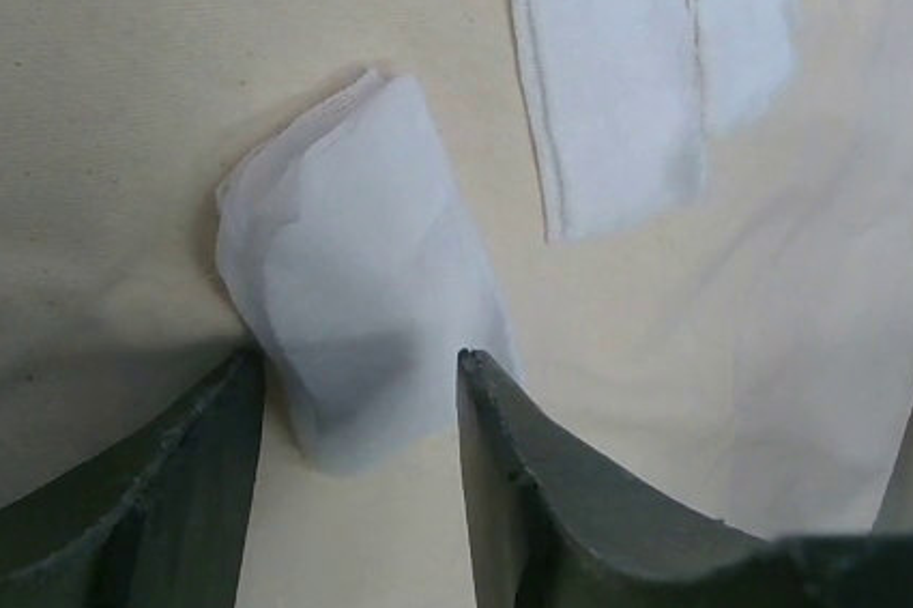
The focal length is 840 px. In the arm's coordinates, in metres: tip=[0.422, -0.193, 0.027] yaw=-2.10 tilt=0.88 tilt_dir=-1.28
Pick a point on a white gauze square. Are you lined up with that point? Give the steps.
White gauze square: pixel (351, 248)
Going straight down, the gripper lands at: (334, 347)
Error right in the picture ≈ 0.005 m
Error up in the picture ≈ 0.018 m
Picture right, in the arm's axes = (cos(yaw), sin(yaw)) = (cos(-2.10), sin(-2.10)) = (-0.505, -0.863)
Picture up, in the arm's axes = (-sin(yaw), cos(yaw)) = (0.863, -0.505)
Move = error right × picture right + error up × picture up = 0.005 × (-0.505, -0.863) + 0.018 × (0.863, -0.505) = (0.013, -0.013) m
New position = tip + move = (0.422, -0.193) + (0.013, -0.013) = (0.435, -0.206) m
Length of the move = √(0.013² + (-0.013)²) = 0.018 m
Lined up (within 0.02 m)? 0.018 < 0.02, so yes
